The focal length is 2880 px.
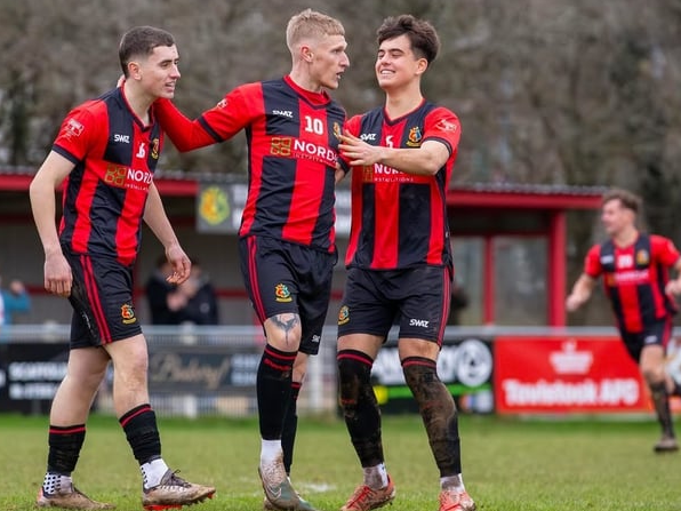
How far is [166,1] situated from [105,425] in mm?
20649

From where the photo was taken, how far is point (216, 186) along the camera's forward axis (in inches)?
1637

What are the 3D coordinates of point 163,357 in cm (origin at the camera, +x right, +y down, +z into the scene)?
(-221, 127, 3604)

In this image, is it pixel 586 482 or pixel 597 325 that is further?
pixel 597 325

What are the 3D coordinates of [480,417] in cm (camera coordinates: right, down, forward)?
(182, 211, 3755)

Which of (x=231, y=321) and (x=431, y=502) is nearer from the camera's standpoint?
(x=431, y=502)

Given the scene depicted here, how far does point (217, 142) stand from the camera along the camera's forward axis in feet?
48.3

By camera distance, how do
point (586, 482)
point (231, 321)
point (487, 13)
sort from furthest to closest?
point (487, 13) → point (231, 321) → point (586, 482)

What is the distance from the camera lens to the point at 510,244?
188ft

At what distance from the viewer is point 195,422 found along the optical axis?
3626 centimetres

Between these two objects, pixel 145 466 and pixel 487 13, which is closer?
pixel 145 466

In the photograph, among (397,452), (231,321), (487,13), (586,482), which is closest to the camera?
(586,482)

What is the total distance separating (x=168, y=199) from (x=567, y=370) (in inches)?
400

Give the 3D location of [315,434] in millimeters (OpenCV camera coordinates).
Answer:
(-282, 2057, 33030)

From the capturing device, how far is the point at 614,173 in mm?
65824

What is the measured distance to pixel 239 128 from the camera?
14425 millimetres

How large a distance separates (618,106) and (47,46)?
55.1 ft

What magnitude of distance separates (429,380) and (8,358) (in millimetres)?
22833

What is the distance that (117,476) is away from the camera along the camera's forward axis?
20.2 meters

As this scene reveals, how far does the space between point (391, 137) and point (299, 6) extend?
4122 centimetres

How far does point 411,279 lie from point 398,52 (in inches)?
46.2

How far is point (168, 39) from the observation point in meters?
14.4

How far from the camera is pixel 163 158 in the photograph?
58.1 m
